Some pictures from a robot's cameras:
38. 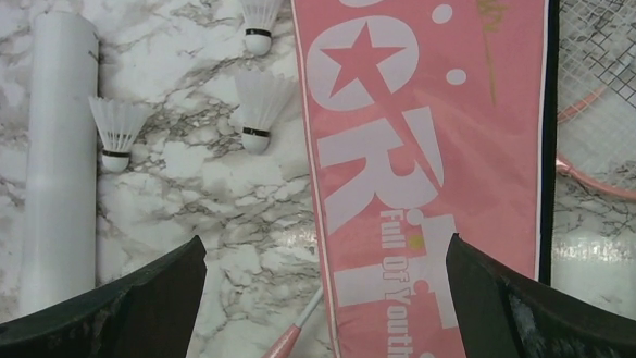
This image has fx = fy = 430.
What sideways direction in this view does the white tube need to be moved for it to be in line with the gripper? Right
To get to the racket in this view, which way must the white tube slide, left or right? Right
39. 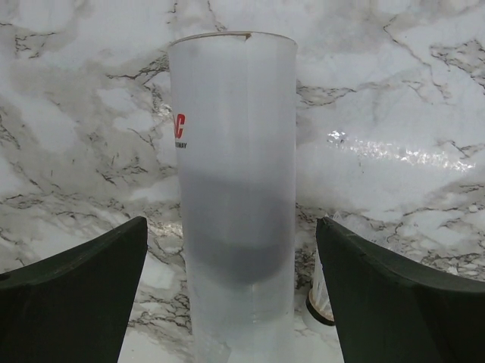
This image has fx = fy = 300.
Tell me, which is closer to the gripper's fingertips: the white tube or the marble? The white tube
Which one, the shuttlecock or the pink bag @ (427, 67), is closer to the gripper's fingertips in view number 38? The pink bag
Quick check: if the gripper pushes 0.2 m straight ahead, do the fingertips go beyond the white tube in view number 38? Yes
